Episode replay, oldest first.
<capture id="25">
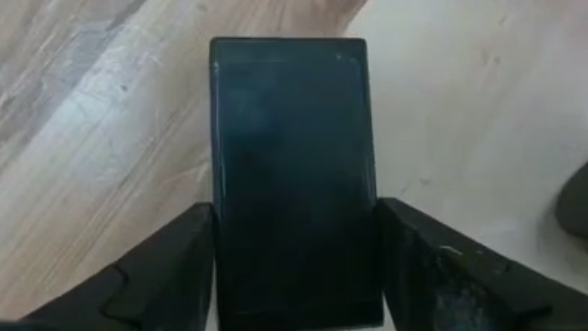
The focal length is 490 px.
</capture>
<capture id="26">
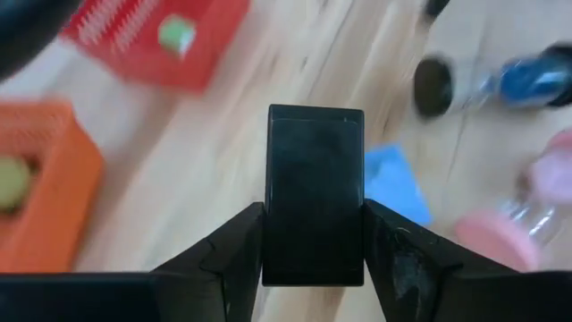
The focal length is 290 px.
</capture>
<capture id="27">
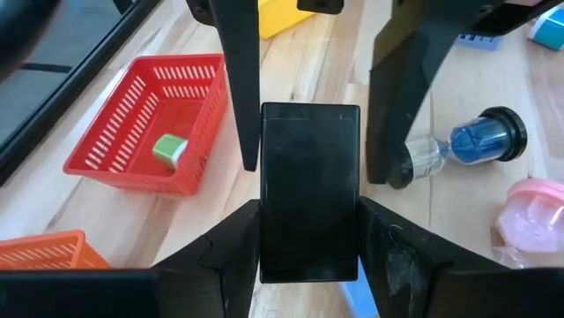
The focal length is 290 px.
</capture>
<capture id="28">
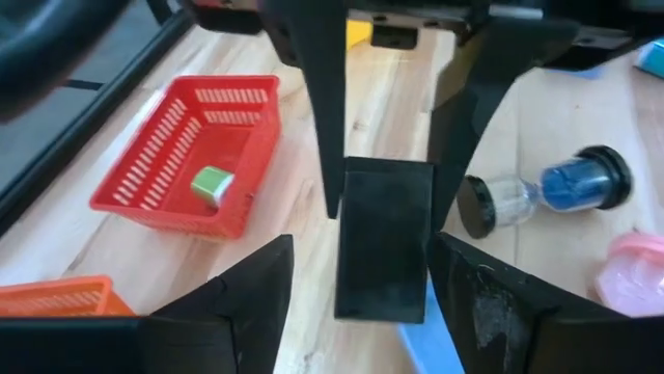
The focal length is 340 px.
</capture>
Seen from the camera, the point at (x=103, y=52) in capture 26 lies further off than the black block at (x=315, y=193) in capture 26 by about 0.110 meters.
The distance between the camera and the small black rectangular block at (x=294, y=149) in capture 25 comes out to 0.103 meters.
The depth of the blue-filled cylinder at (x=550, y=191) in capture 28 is 0.234 meters.
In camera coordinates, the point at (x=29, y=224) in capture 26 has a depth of 0.159 meters.
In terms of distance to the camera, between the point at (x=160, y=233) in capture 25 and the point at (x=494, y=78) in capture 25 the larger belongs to the point at (x=494, y=78) in capture 25.
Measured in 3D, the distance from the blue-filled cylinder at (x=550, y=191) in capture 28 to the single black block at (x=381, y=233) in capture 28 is 0.175 meters.
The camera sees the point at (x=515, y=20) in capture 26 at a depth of 0.261 meters.
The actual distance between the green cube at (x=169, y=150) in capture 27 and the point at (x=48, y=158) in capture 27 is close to 0.183 meters.
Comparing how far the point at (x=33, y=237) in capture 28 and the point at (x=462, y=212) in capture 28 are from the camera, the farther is the point at (x=33, y=237) in capture 28.
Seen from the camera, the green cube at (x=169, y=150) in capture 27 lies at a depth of 0.271 meters.
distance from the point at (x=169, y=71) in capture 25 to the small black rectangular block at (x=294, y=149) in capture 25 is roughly 0.037 meters
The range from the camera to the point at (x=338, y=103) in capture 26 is 0.239 meters.
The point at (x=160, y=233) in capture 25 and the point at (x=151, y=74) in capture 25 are 0.045 meters apart.
